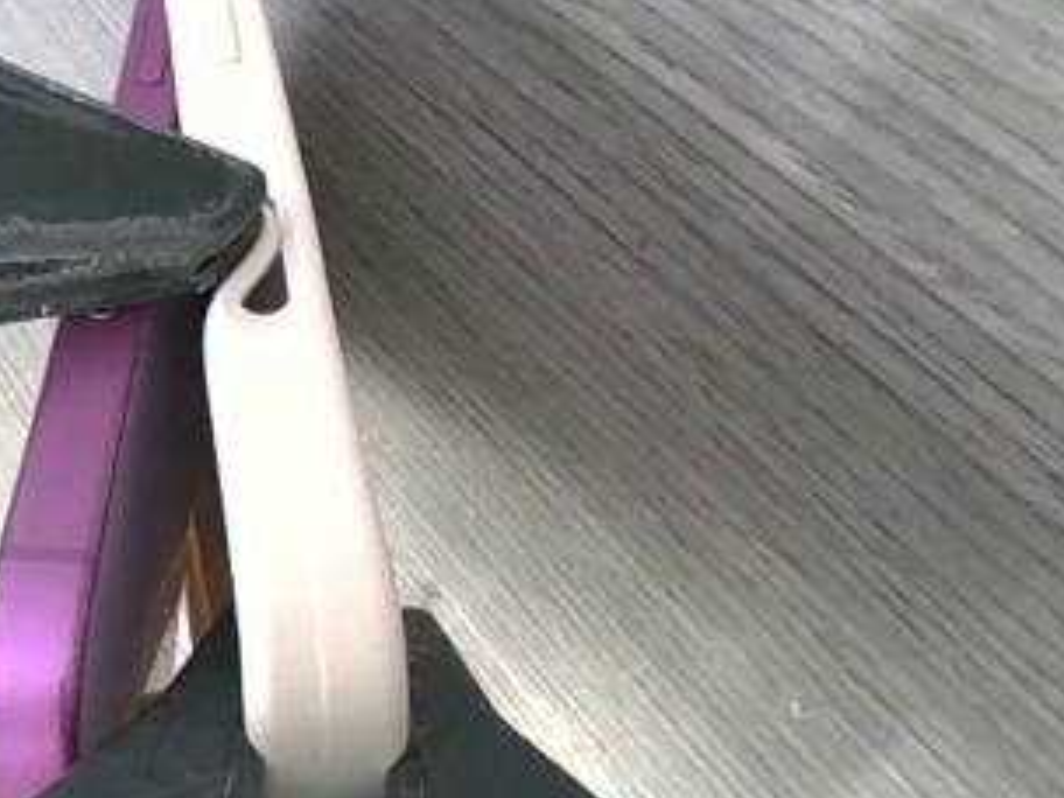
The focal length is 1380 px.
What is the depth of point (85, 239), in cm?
11.6
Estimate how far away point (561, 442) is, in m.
0.179
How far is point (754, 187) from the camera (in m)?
0.149
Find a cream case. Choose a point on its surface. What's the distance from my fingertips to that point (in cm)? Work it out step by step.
Where the fingertips would meet: at (332, 633), depth ≈ 14.9 cm
Cream case: at (281, 432), depth ≈ 11.0 cm
Ahead = object depth − fingertip depth = 11.0 − 14.9 = -3.9 cm
Right of the fingertips ≈ -0.3 cm
Down from the fingertips ≈ -2.1 cm
Straight-line distance = √(ahead² + right² + down²) = √((-3.9)² + (-0.3)² + (-2.1)²) = 4.4 cm
